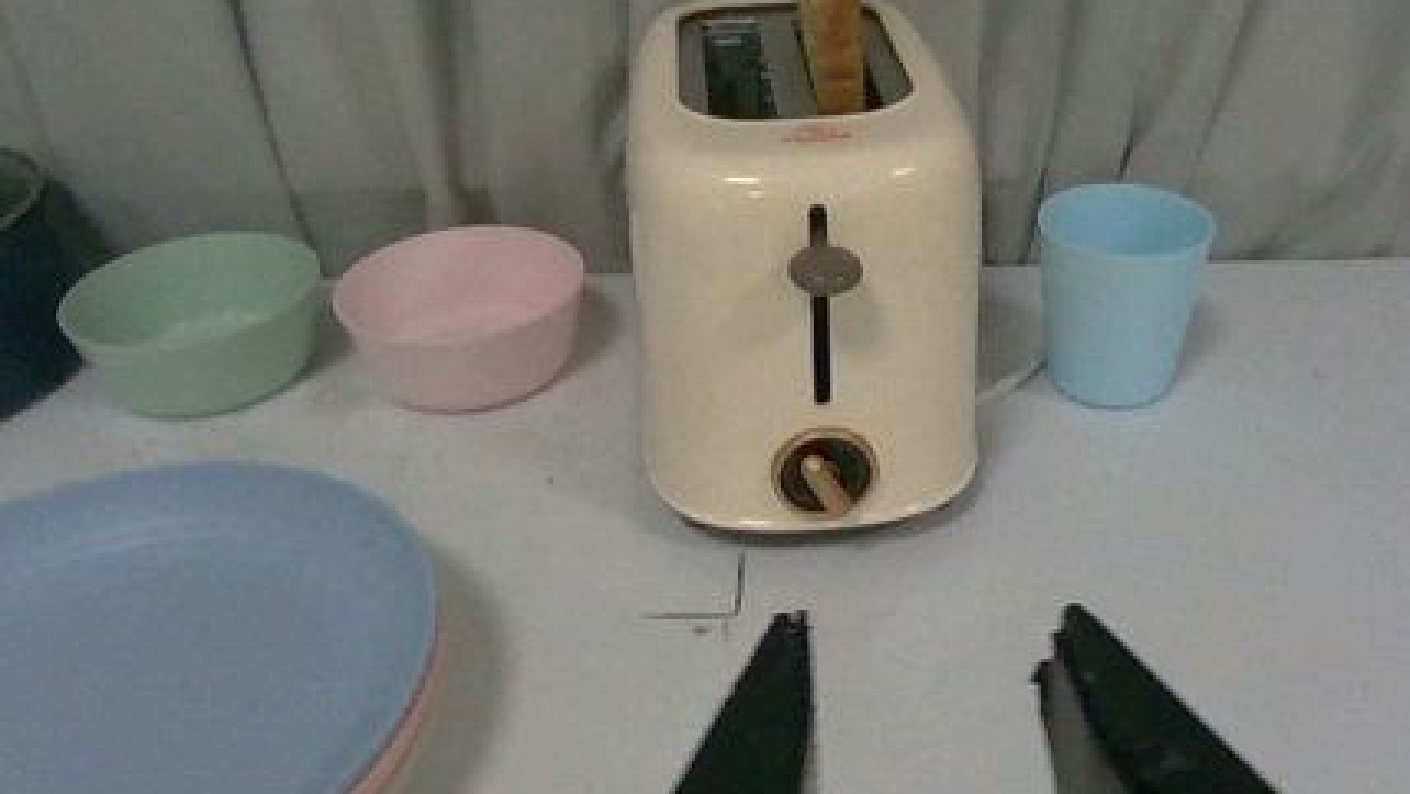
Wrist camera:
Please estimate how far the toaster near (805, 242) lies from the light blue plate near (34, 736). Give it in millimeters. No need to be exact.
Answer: 305 mm.
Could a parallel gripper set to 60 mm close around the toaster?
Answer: No.
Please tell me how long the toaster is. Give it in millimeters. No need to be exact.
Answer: 186 mm.
